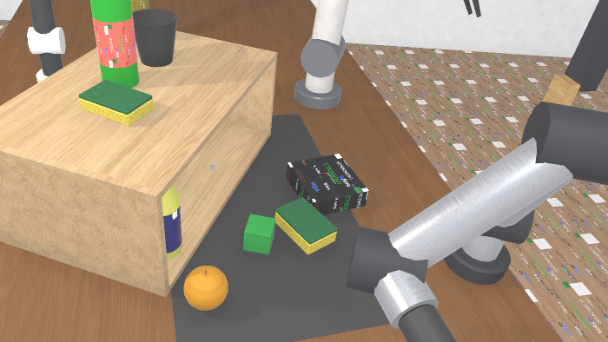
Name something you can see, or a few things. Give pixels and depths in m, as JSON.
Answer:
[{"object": "cup", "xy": [155, 36], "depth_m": 0.826}, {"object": "block", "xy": [259, 233], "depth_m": 0.782}, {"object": "sponge", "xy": [116, 102], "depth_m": 0.711}, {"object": "bottle", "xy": [113, 21], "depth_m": 0.722}]

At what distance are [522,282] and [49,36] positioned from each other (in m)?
1.66

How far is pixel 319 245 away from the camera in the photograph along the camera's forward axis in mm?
821

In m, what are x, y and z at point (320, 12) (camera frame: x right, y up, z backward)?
(0.038, 0.353, -1.086)

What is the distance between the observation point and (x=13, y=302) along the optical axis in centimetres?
67.9

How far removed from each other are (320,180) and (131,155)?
0.37 m

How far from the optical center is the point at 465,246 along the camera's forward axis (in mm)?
816

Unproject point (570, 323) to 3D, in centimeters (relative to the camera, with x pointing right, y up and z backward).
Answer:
(86.8, -49.8, -164.6)

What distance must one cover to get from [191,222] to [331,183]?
10.47 inches

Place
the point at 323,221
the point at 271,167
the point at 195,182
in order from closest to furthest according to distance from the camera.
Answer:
the point at 323,221, the point at 195,182, the point at 271,167

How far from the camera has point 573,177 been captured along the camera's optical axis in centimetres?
55.4

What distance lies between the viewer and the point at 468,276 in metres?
0.80

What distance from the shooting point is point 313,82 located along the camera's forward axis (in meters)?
1.18

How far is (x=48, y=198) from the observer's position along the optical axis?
66.2 centimetres

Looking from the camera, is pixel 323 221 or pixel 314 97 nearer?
pixel 323 221

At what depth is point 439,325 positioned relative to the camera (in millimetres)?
538

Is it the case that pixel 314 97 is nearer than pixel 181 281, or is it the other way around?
pixel 181 281

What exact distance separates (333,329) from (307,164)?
344 millimetres
